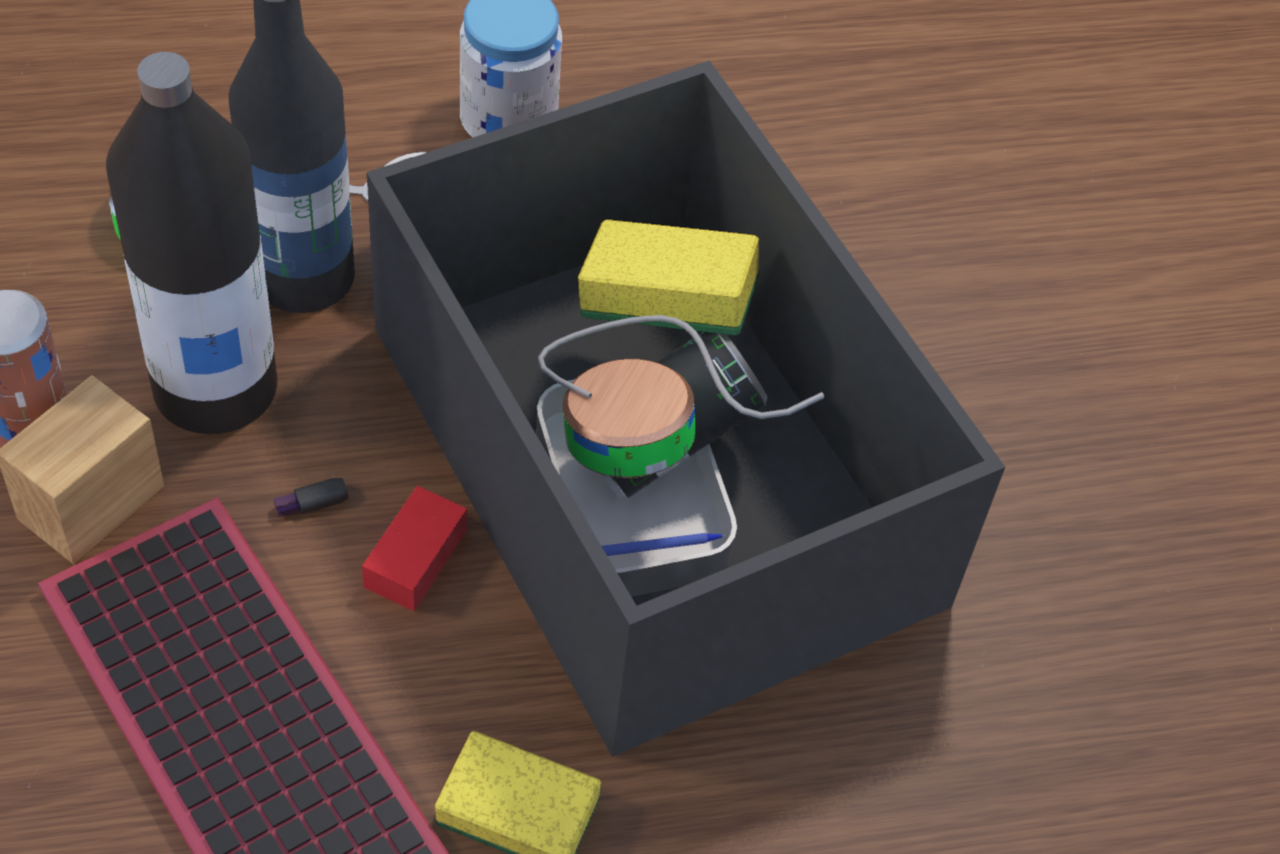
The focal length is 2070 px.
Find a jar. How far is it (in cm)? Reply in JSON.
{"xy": [508, 63], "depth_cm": 154.0}
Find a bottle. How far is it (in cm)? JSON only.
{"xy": [193, 254], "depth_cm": 128.8}
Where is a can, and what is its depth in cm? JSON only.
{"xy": [629, 418], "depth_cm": 131.6}
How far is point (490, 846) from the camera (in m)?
1.280
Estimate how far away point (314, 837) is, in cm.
126.2
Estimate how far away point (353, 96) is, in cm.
164.0
